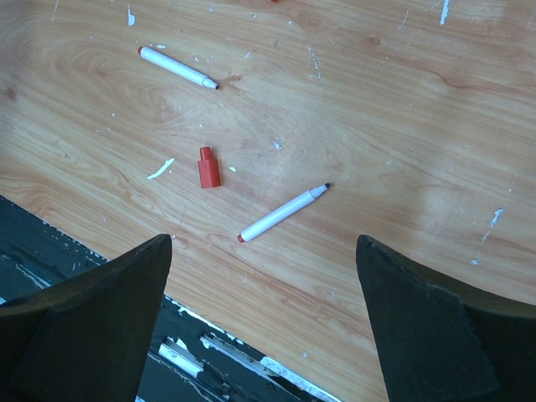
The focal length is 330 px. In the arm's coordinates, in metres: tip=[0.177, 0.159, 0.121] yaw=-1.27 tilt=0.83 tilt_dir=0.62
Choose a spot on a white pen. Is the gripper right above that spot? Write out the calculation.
White pen: pixel (310, 196)
Going straight down, the gripper lands at: (304, 212)
Gap right in the picture: about 0.006 m
Gap up in the picture: about 0.013 m
Picture right, in the arm's axes = (cos(yaw), sin(yaw)) = (cos(-1.27), sin(-1.27)) = (0.296, -0.955)
Picture up, in the arm's axes = (-sin(yaw), cos(yaw)) = (0.955, 0.296)
Move = gap right * picture right + gap up * picture up = 0.006 * (0.296, -0.955) + 0.013 * (0.955, 0.296) = (0.014, -0.002) m
Goal = tip + move = (0.177, 0.159) + (0.014, -0.002) = (0.191, 0.157) m
Distance to move = sqrt(0.014^2 + (-0.002)^2) = 0.014 m
Lined up (within 0.02 m)? 0.014 < 0.02, so yes
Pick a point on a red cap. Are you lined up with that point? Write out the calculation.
Red cap: pixel (209, 171)
Going straight down, the gripper lands at: (304, 212)
Gap right in the picture: about -0.076 m
Gap up in the picture: about 0.032 m
Picture right, in the arm's axes = (cos(yaw), sin(yaw)) = (cos(-1.27), sin(-1.27)) = (0.296, -0.955)
Picture up, in the arm's axes = (-sin(yaw), cos(yaw)) = (0.955, 0.296)
Move = gap right * picture right + gap up * picture up = -0.076 * (0.296, -0.955) + 0.032 * (0.955, 0.296) = (0.008, 0.082) m
Goal = tip + move = (0.177, 0.159) + (0.008, 0.082) = (0.185, 0.241) m
Distance to move = sqrt(0.008^2 + 0.082^2) = 0.082 m
Lined up (within 0.02 m)? 0.082 >= 0.02, so no
